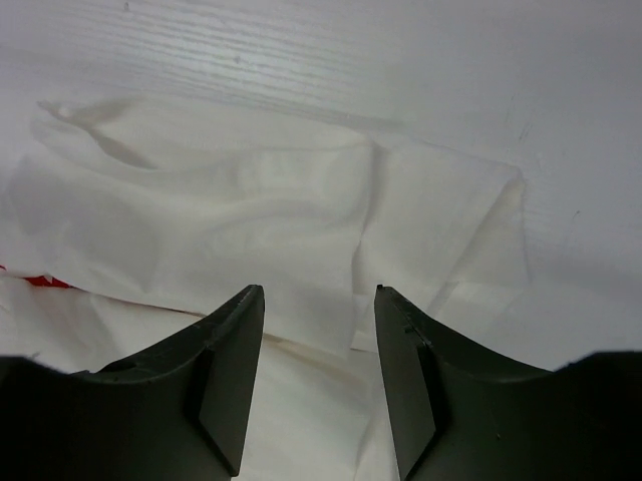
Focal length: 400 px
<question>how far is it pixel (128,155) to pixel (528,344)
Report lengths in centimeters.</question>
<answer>Approx. 24 cm</answer>
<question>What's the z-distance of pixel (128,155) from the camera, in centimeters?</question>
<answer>Approx. 22 cm</answer>
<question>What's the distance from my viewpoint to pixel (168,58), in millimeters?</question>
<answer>Approx. 207 mm</answer>
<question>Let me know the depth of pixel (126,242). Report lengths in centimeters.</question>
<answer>Approx. 22 cm</answer>
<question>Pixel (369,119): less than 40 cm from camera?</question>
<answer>Yes</answer>
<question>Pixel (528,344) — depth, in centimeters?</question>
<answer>Approx. 21 cm</answer>
